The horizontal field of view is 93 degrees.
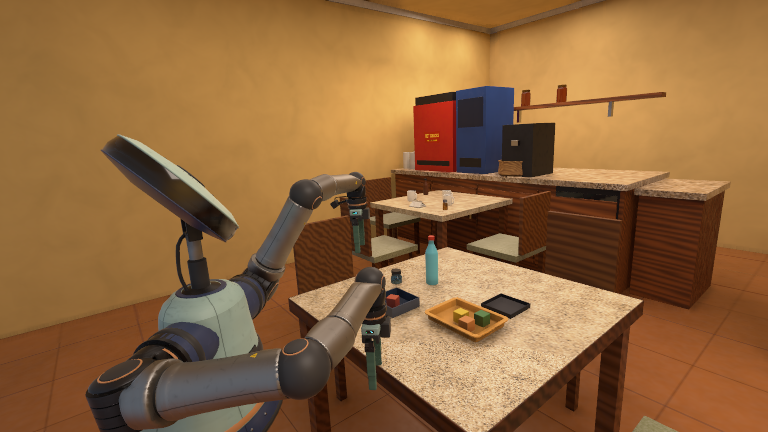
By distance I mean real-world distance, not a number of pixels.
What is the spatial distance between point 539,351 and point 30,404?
108.98 inches

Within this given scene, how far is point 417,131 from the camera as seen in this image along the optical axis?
15.147ft

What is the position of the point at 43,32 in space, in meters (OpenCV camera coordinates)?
(-2.576, -1.388, 2.774)

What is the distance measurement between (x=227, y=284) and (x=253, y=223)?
10.866ft

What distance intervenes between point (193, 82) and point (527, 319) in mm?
3521

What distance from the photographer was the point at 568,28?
4976mm

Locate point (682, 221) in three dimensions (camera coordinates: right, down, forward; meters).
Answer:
(2.220, 0.041, 2.727)

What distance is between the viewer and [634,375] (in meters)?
2.091

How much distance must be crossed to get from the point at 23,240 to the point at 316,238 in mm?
2466

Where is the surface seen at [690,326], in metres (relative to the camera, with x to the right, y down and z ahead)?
(2.140, 0.772, 2.560)

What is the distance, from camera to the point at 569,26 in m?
4.962

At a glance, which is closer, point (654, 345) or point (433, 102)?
point (654, 345)

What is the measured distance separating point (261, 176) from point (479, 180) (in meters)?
2.344

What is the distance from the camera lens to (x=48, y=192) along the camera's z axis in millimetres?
2916

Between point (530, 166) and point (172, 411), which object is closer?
point (172, 411)

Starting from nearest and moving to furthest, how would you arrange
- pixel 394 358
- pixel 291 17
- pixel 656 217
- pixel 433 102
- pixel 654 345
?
pixel 394 358
pixel 654 345
pixel 656 217
pixel 291 17
pixel 433 102

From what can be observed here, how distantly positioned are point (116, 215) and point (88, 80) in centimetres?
112.0

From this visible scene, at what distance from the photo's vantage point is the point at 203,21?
341.3 cm

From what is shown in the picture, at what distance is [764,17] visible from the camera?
356.8 centimetres

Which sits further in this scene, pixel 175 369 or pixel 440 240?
pixel 440 240

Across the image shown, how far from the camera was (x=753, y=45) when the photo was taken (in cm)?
365.7

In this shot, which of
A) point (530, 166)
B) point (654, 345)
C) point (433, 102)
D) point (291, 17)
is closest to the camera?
point (654, 345)

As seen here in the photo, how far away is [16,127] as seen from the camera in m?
2.756
